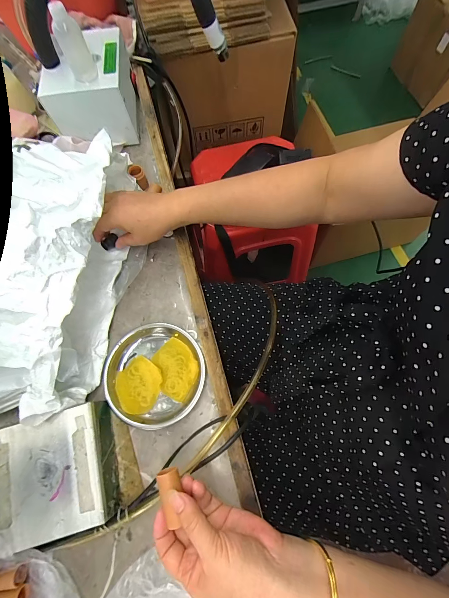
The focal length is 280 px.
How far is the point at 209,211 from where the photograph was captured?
1.226 ft

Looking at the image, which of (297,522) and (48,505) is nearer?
(48,505)

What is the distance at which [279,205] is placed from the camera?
0.359m

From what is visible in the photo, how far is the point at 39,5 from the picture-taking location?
394mm

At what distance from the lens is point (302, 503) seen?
390 mm

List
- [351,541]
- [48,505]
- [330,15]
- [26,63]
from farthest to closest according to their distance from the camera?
[330,15] > [26,63] > [351,541] > [48,505]

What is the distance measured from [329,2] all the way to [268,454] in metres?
2.416

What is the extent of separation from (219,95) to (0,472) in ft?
2.815

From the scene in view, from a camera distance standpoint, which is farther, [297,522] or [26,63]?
[26,63]

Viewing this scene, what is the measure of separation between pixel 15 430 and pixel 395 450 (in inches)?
15.77

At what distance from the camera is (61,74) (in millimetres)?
430

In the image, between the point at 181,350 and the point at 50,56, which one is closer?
the point at 181,350

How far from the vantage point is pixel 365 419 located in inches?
11.01

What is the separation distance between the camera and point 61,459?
308mm

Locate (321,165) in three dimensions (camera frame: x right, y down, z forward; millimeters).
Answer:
(119, -162, 342)

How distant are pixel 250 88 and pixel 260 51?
0.082 metres

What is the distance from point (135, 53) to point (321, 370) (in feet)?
2.296

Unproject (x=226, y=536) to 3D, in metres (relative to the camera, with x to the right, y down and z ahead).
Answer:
(0.001, 0.197, 0.232)

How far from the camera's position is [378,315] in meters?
0.289

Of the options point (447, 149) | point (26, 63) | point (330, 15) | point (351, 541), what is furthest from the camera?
point (330, 15)

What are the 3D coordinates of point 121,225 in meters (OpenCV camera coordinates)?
(-0.139, -0.099, 0.378)

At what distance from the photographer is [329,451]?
0.335m

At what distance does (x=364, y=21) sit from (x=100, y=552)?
2630 mm
